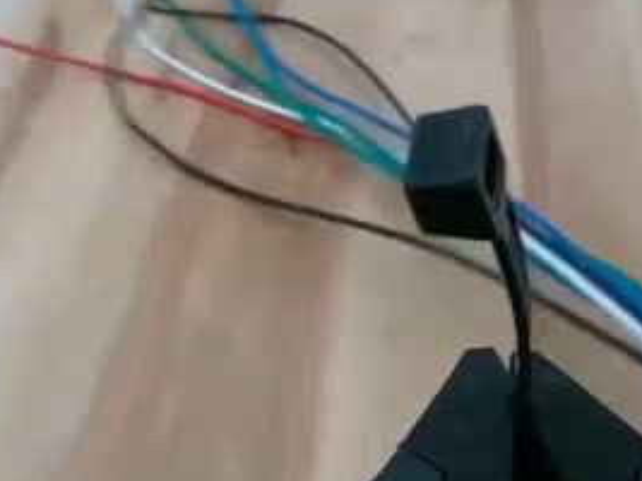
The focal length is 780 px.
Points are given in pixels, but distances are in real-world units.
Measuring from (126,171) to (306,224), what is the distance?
5.7 centimetres

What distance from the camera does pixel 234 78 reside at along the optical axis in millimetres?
271

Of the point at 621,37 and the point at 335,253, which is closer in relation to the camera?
the point at 335,253

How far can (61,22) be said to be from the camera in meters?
0.293

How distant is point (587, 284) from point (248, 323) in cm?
9.0

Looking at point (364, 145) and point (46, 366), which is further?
point (364, 145)

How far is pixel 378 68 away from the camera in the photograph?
27.5cm

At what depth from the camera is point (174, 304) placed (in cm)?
20.5

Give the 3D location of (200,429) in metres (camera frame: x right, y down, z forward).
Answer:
(-0.026, 0.042, 0.180)

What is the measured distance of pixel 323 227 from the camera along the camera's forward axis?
22.2 centimetres

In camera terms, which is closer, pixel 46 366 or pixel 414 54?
pixel 46 366

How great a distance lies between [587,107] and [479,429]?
0.207 meters

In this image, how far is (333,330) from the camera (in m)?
0.198

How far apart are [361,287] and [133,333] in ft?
0.189

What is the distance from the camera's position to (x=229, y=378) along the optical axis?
0.619 ft

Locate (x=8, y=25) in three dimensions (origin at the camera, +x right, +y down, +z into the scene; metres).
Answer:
(-0.107, -0.075, 0.292)

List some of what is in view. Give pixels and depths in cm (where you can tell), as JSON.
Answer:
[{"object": "cables", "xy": [616, 306]}, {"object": "ziptie", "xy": [460, 176], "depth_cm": 8.6}]

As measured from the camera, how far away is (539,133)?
25.0 centimetres
